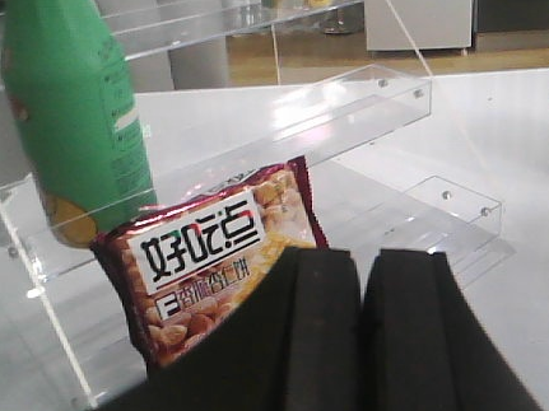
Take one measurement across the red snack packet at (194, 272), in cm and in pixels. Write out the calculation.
Real size ~ 13.2 cm
Opposite edges: (122, 303), (317, 221)
Apparent size = sqrt((317 - 122)**2 + (303 - 221)**2) = 212 px
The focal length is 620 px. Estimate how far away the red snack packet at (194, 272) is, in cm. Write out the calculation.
Depth = focal length * real size / apparent size = 620 * 13.2 / 212 = 38.6 cm
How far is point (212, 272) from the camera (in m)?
0.375
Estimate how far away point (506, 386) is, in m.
0.081
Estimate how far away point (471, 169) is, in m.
0.666
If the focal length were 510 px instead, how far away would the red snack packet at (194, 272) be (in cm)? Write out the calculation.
Depth = focal length * real size / apparent size = 510 * 13.2 / 212 = 31.8 cm
